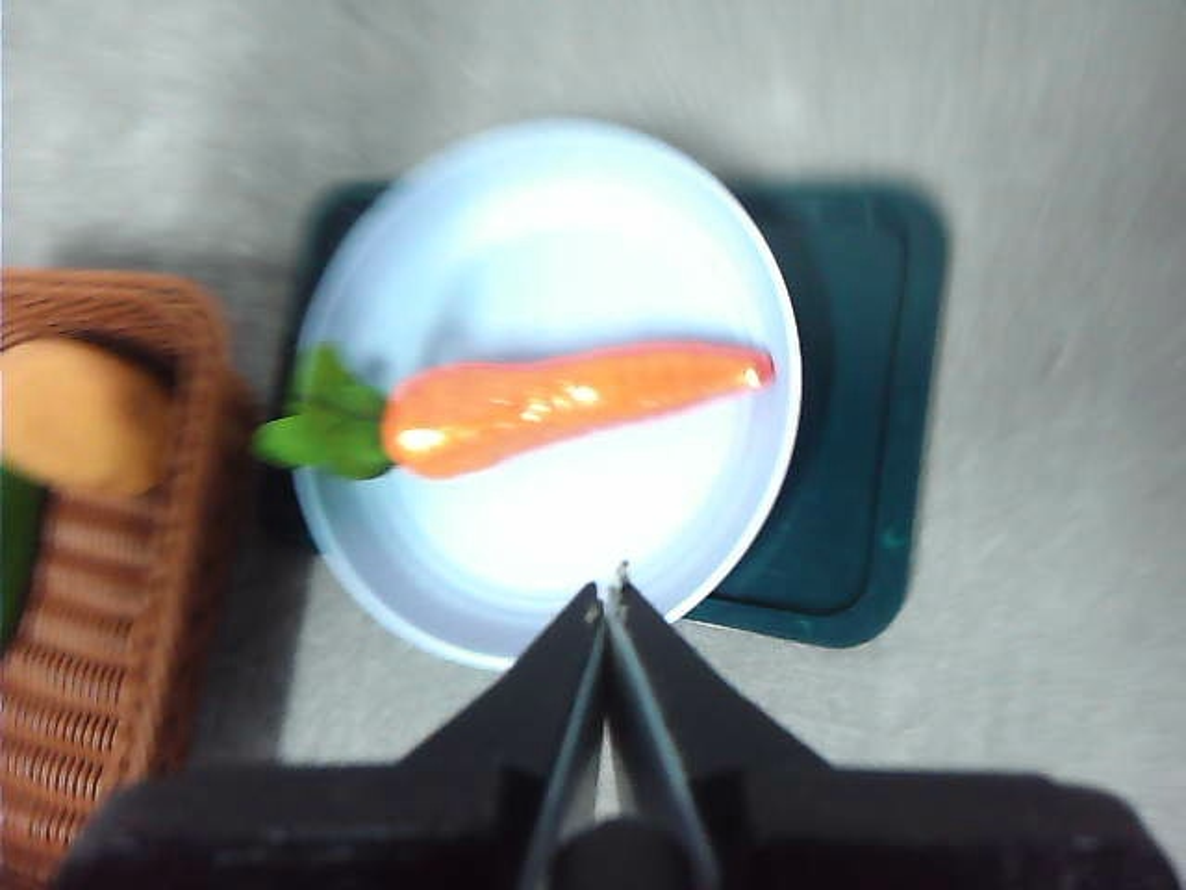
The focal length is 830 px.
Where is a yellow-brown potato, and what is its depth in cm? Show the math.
Position in the image: (75, 418)
Edges: (87, 343), (87, 497)
Apparent size = 497 - 343 = 154 px
Actual size ≈ 6.1 cm
Distance = focal length * actual size / apparent size = 830 * 6.1 / 154 = 32.9 cm
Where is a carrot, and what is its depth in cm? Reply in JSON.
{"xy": [558, 401], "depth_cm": 28.7}
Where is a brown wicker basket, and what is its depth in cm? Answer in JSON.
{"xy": [93, 614], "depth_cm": 37.0}
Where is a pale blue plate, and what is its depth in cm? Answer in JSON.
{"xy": [558, 206], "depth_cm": 32.0}
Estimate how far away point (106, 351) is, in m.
0.352
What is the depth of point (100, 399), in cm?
31.9
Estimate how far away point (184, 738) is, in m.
0.352
